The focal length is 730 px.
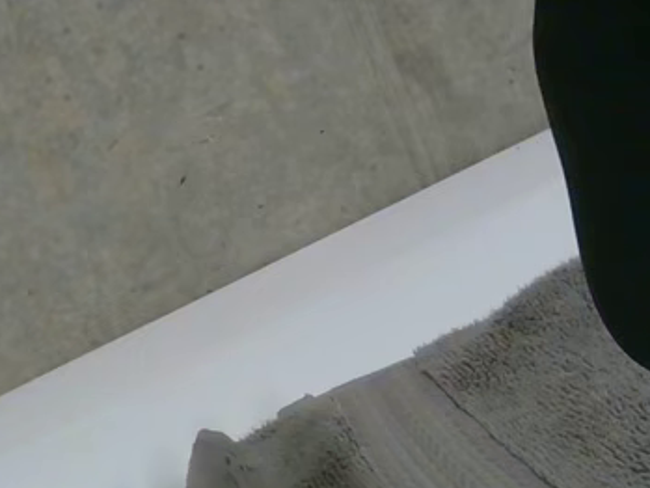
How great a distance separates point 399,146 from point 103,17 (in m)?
0.283

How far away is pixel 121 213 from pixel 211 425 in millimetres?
273

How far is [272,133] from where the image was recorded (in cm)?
63.7

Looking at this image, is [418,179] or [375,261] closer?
[375,261]

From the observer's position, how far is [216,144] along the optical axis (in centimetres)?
62.4

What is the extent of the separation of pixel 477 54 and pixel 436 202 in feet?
0.520

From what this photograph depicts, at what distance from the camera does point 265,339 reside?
0.483 m

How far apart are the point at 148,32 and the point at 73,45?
0.062 m

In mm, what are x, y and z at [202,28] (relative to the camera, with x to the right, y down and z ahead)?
(-105, -183, 608)

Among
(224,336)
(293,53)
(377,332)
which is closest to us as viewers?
(377,332)

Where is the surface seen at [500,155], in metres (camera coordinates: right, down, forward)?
(0.161, -0.083, 0.691)

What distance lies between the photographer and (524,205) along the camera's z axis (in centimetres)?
52.2

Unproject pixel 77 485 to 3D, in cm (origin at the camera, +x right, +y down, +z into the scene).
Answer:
(-13.2, 12.8, 38.5)

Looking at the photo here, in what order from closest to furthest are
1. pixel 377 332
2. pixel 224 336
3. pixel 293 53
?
pixel 377 332, pixel 224 336, pixel 293 53

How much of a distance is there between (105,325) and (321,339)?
9.98 inches

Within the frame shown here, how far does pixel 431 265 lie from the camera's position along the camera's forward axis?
1.597 ft

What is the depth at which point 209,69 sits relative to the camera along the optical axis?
0.614 metres

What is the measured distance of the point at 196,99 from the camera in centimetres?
61.4

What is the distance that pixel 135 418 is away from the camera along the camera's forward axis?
441mm

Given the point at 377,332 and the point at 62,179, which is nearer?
the point at 377,332

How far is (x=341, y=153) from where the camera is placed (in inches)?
25.90

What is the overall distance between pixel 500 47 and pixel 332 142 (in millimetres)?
185

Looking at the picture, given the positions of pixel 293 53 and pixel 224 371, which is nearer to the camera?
pixel 224 371
